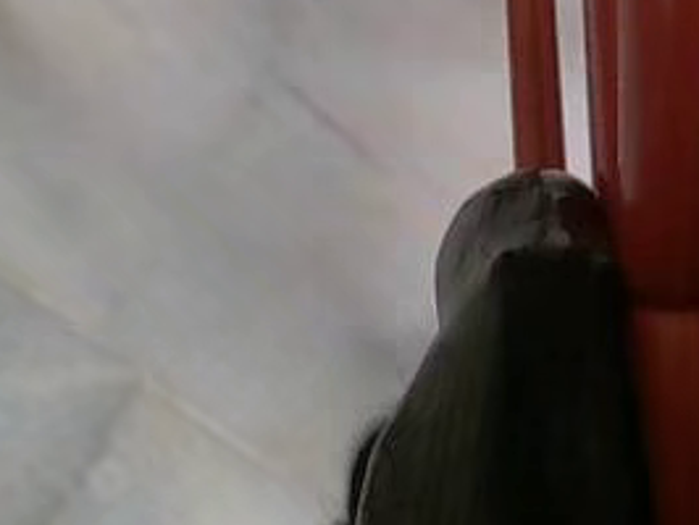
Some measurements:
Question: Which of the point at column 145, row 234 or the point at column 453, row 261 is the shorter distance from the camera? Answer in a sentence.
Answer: Looking at the point at column 145, row 234 and the point at column 453, row 261, the camera sits closer to the point at column 453, row 261.

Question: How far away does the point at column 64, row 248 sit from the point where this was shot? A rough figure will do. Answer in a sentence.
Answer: The picture puts the point at column 64, row 248 at a depth of 0.67 metres.

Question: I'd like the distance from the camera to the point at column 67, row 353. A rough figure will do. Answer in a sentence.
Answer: Looking through the camera, the point at column 67, row 353 is about 0.67 metres away.

